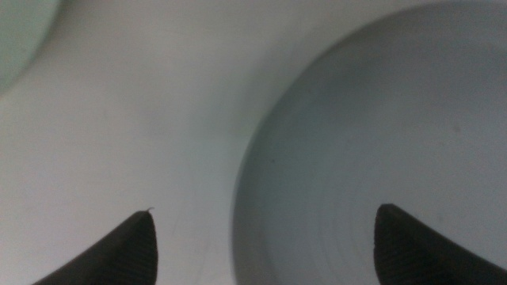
Input: left/right + up/down from the gripper's centerline to the mint green bowl at pixel (22, 32)
Give it in centimetres.
Output: Getting the TCP in line with the mint green bowl at pixel (22, 32) takes 9.8 cm left and 6.2 cm up.
Input: Tool tip moves 10 cm along its heading. Still short of the mint green bowl at pixel (22, 32) afterwards? Return a boolean.
Output: False
